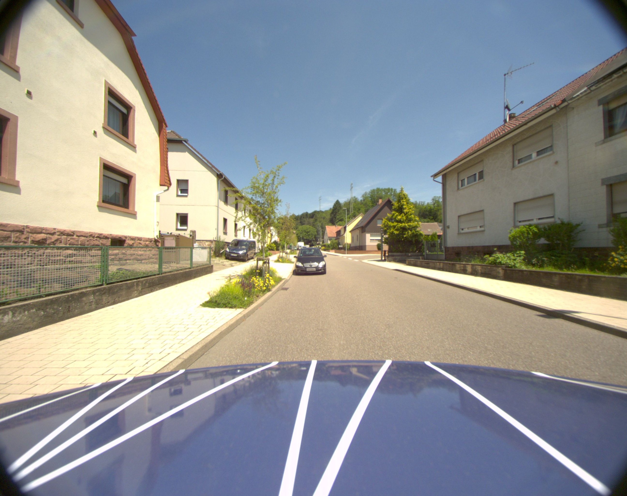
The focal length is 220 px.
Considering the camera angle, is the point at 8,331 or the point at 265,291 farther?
the point at 265,291

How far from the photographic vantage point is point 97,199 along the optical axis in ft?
25.1

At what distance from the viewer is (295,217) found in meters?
22.0

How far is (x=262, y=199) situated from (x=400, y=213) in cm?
1514

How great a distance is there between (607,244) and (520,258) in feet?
8.63

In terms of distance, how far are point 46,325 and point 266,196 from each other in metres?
6.54

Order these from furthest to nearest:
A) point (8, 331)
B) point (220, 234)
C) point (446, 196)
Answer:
point (220, 234) → point (446, 196) → point (8, 331)

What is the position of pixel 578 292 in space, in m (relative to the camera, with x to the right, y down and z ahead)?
(7.55, 1.20, 6.31)

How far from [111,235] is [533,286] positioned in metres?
15.2

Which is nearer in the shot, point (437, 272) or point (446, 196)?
point (437, 272)

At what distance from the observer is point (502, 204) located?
12.2 meters

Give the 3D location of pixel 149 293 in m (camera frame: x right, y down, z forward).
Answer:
(-4.82, 1.26, 6.43)

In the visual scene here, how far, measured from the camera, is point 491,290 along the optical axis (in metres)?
7.40

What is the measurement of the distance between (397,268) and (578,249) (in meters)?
8.34

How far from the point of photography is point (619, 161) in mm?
7678

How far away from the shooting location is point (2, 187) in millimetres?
5173

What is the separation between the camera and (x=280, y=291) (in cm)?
857

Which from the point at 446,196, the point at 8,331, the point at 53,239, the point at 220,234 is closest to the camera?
the point at 8,331

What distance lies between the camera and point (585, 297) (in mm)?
6146

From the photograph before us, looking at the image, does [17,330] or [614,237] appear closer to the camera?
[17,330]

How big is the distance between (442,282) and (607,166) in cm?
700

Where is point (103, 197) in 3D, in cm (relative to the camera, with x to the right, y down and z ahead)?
(-814, -202, 847)

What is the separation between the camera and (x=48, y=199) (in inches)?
242
